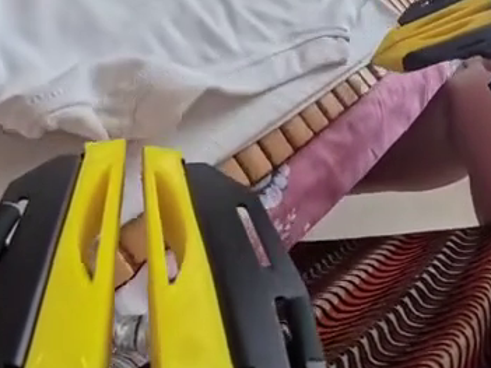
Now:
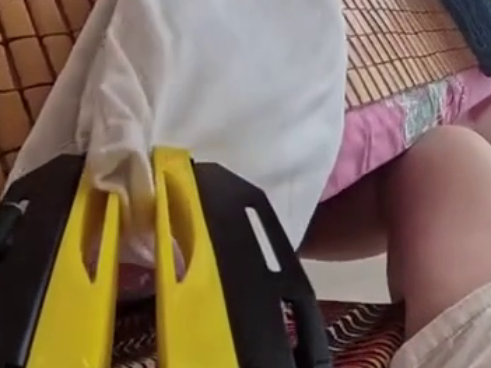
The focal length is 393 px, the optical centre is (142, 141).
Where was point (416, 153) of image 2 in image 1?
[455, 79]
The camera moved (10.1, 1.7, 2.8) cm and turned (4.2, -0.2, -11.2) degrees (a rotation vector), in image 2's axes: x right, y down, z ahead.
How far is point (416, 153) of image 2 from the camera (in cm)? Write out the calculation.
In image 1: (455, 79)
Lens distortion: too large to triangulate
Depth ≈ 38.0 cm
